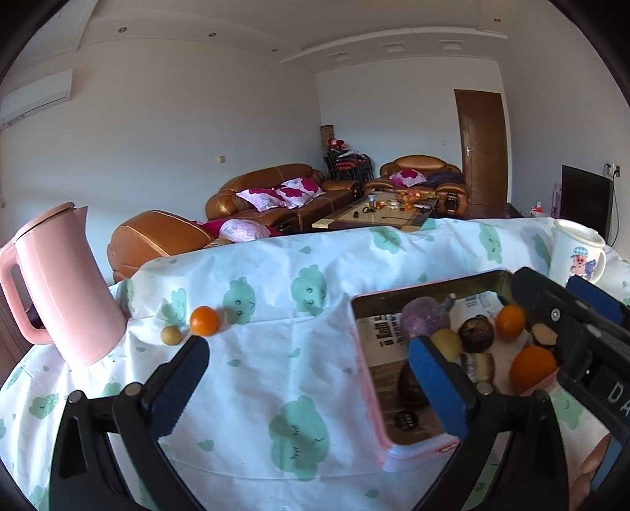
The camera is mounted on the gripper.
Check if pixel column 399, row 271 is closer to camera than pixel column 204, row 182.
yep
Check whether the distance from the camera to pixel column 371, row 270 exceeds 20in.
nope
Pixel column 182, row 388 and pixel column 396, row 98: which of them is farther from the lens?
pixel column 396, row 98
